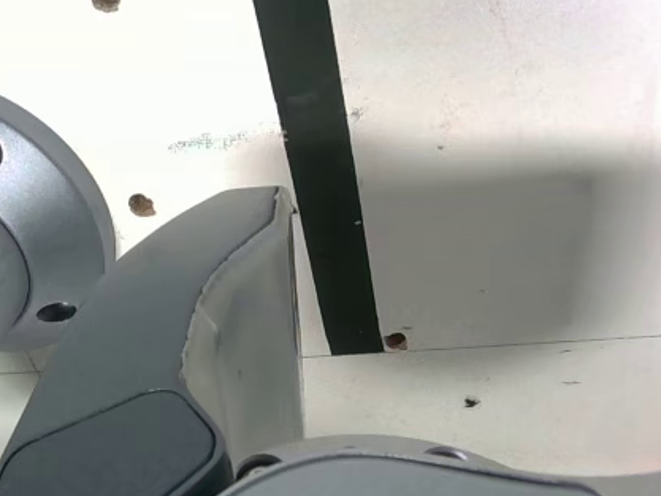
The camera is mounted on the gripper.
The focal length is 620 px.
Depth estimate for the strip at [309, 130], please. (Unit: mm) The strip at [309, 130] appears at a camera distance of 186 mm.
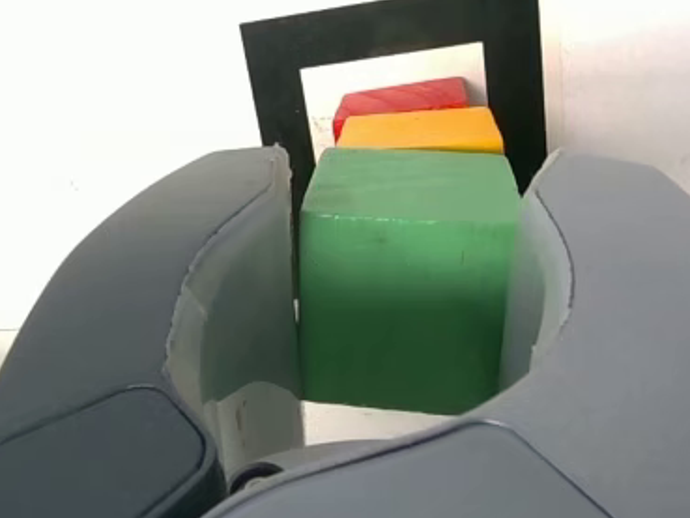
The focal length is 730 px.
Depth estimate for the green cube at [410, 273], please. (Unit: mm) The green cube at [410, 273] appears at a camera distance of 118 mm.
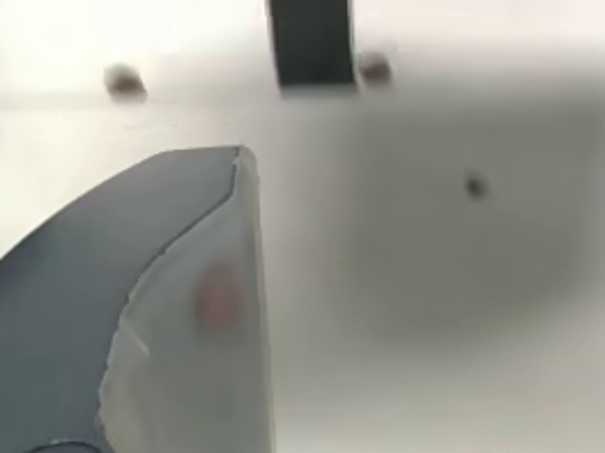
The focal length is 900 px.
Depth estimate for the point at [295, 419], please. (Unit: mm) The point at [295, 419] appears at a camera distance of 298 mm.
